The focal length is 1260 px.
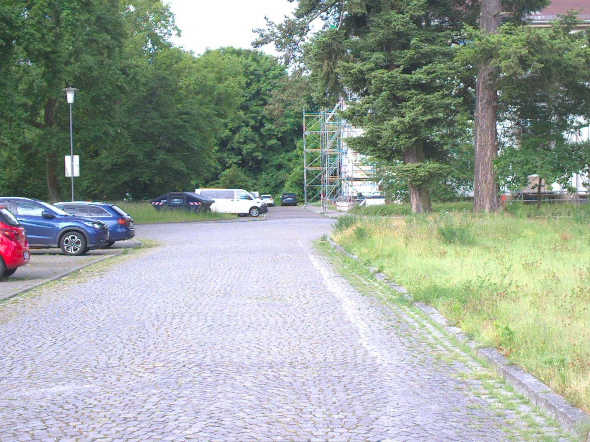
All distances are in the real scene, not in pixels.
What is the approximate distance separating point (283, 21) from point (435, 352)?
39353mm

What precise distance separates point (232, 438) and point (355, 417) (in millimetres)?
1199

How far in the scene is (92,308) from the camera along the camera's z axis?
17.7 meters

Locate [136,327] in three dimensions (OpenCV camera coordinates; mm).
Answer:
(-1838, 1235, 14700)

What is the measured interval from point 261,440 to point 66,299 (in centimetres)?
1219

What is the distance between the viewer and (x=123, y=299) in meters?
19.1

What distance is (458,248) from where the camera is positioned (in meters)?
29.1

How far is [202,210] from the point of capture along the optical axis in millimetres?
73591

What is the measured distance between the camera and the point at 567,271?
67.8 feet

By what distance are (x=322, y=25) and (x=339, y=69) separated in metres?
4.97

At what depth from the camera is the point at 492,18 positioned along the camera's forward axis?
45304mm

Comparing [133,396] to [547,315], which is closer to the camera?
[133,396]

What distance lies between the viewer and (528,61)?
128 ft

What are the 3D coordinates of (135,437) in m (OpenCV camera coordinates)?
(-1.03, 1.39, 8.15)

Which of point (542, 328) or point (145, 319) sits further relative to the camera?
point (145, 319)

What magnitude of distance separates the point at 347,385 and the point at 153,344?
3.29 m

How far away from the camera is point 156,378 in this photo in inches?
423

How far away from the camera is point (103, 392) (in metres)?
10.2

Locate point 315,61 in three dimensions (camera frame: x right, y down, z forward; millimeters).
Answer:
(813, -6234, 49682)

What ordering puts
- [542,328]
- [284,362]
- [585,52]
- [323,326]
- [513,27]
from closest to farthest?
[284,362] → [542,328] → [323,326] → [585,52] → [513,27]

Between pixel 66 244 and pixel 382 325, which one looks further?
pixel 66 244

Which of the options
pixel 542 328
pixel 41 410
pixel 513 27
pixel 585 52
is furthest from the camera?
pixel 513 27

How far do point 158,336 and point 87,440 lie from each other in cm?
579
